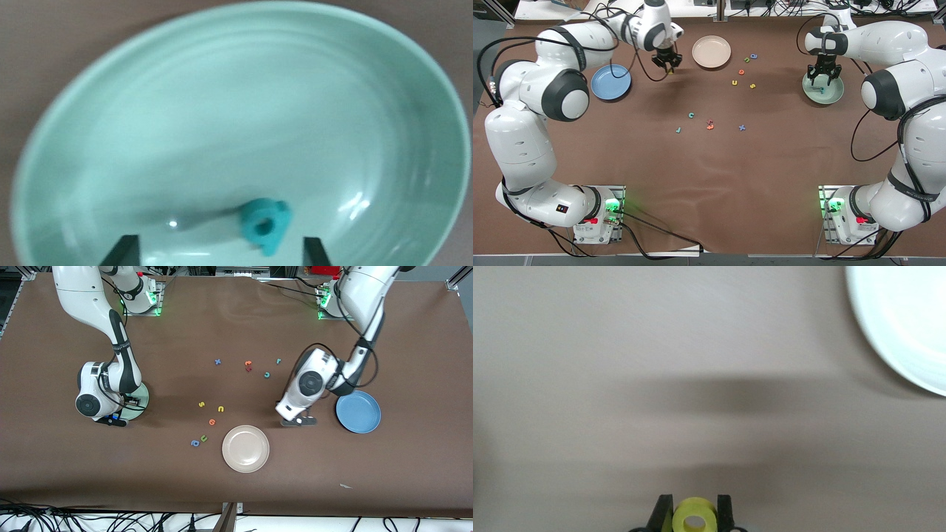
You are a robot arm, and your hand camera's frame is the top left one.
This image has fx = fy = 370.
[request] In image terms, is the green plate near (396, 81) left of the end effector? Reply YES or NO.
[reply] NO.
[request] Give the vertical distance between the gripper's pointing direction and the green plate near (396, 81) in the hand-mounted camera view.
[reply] That's 7.7 centimetres up, gripper frame.
